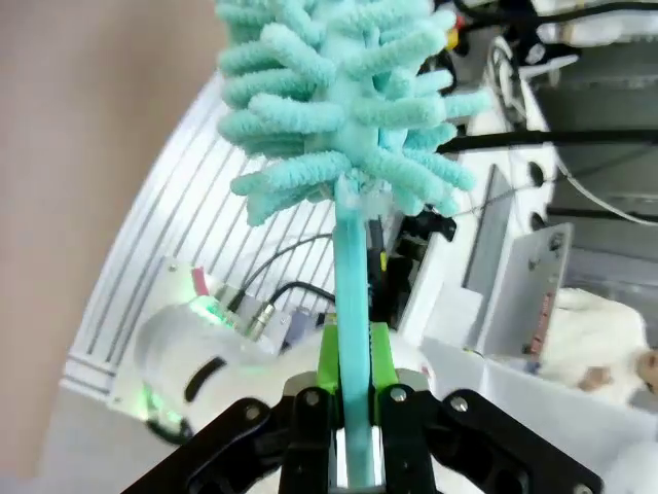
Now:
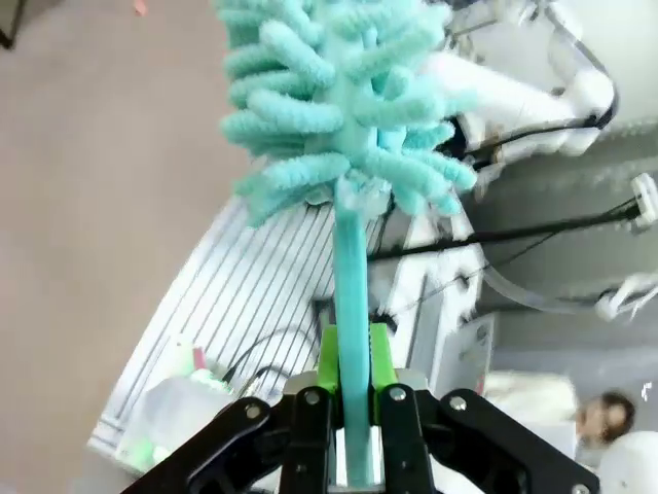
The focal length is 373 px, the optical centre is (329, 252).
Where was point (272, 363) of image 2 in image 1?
[298, 279]
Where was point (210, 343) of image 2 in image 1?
[216, 259]
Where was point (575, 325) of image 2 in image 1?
[648, 237]
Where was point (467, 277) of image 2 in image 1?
[542, 172]
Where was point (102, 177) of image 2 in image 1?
[26, 90]
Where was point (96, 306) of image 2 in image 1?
[32, 253]
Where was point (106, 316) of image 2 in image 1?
[46, 263]
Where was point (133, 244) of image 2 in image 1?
[71, 165]
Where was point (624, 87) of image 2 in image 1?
out of view
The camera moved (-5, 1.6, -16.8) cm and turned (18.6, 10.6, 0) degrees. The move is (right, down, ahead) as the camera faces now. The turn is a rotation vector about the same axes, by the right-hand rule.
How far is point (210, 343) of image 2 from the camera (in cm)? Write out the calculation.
Match in image 1: (216, 259)
Lens distortion: too large to triangulate
Estimated depth ≈ 63.6 cm
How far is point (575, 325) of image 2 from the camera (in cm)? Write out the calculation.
Match in image 1: (648, 237)
Lens distortion: too large to triangulate
Estimated depth ≈ 233.7 cm
